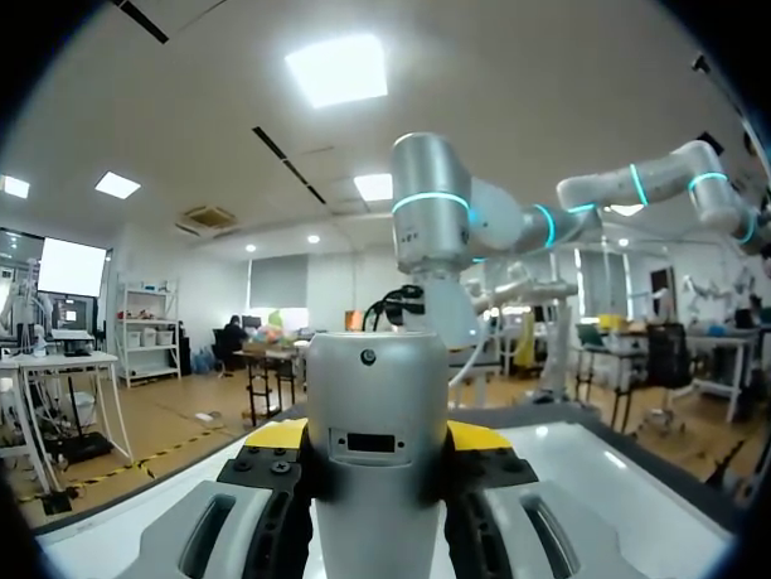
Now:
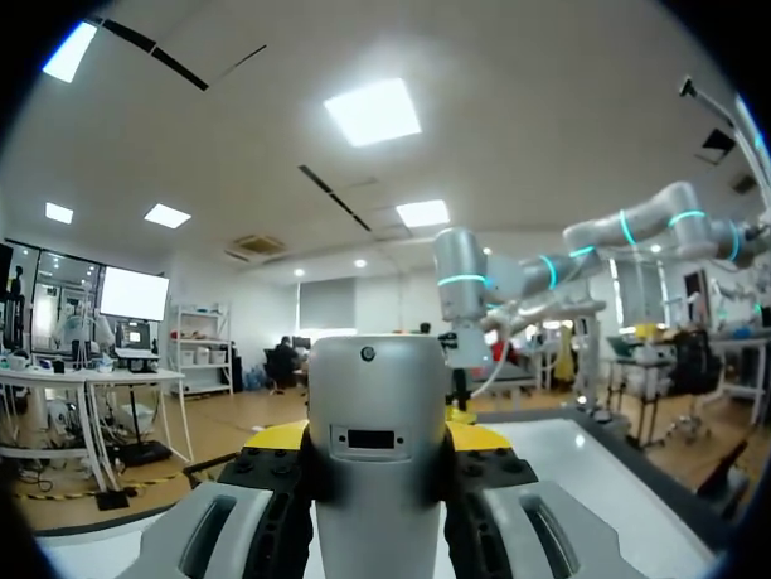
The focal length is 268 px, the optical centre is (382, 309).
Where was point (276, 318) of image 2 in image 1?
[226, 296]
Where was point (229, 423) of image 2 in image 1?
[174, 410]
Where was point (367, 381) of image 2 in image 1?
moved
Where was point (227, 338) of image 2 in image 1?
[175, 318]
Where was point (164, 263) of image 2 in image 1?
[113, 237]
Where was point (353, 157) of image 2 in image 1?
[312, 120]
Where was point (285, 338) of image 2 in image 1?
[234, 318]
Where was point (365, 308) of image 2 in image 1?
[318, 287]
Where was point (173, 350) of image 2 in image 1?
[119, 331]
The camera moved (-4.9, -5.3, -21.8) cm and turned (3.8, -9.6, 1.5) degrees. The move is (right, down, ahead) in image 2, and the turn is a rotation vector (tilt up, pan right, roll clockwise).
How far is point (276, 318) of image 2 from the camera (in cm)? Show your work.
Match in image 1: (226, 296)
Lens distortion: too large to triangulate
Depth ≈ 549.8 cm
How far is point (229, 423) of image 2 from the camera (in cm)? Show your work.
Match in image 1: (174, 410)
Lens distortion: too large to triangulate
Depth ≈ 258.9 cm
